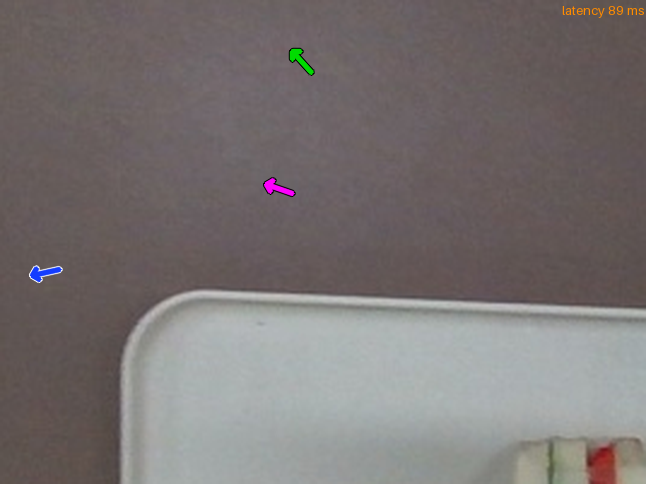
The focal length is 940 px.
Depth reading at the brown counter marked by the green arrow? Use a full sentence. From where the picture was taken, the brown counter marked by the green arrow is about 37.2 centimeters away.
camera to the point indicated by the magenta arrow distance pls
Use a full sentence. Measured from the camera, the point indicated by the magenta arrow is 37.2 centimeters away.
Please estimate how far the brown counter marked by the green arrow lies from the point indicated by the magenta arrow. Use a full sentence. The real-world distance between the brown counter marked by the green arrow and the point indicated by the magenta arrow is approximately 5.1 centimeters.
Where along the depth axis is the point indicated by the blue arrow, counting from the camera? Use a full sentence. The image puts the point indicated by the blue arrow at a depth of 38.1 centimeters.
